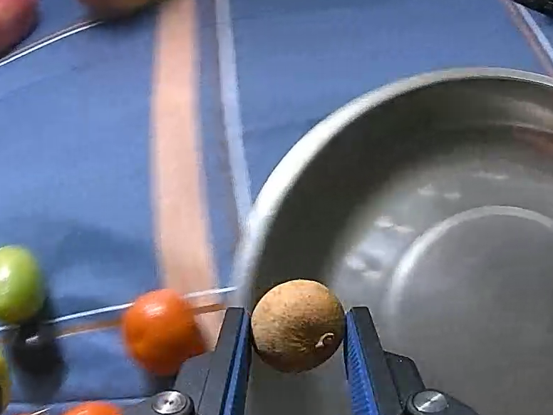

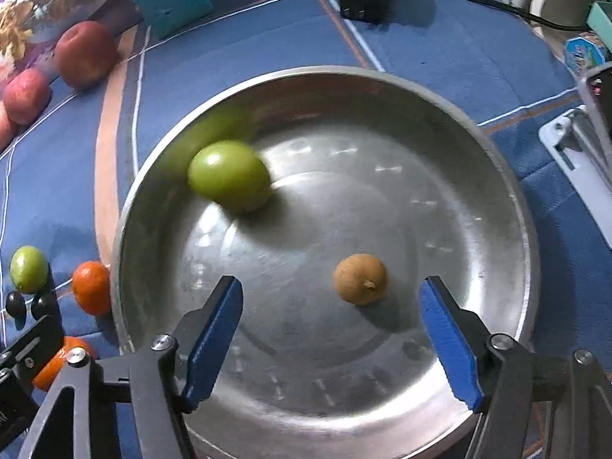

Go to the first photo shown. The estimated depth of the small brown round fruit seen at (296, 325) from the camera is 0.107 metres.
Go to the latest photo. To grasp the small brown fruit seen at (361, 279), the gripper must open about 0.027 metres.
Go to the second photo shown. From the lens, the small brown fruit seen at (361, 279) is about 0.142 metres away.
